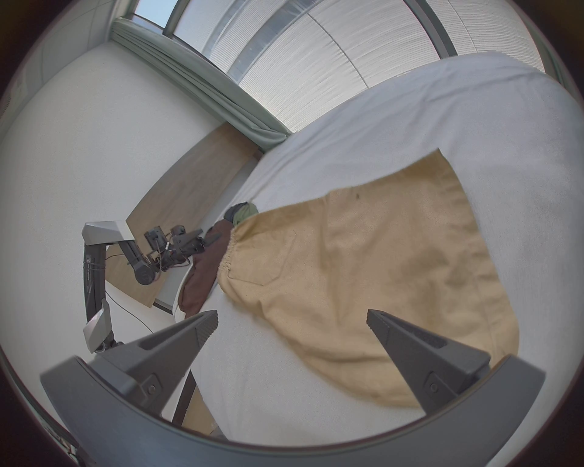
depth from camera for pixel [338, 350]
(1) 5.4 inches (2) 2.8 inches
(1) 5.4 inches
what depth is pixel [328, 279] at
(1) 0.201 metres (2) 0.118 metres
(1) 0.201 metres
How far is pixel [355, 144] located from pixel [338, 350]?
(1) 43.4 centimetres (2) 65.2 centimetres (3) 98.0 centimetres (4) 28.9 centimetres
(1) 43.4 centimetres
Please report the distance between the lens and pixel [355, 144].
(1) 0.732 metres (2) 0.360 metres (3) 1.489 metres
(2) 0.360 metres
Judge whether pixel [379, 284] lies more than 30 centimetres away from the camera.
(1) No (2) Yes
(1) No
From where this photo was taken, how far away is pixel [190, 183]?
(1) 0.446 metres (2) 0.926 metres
(2) 0.926 metres
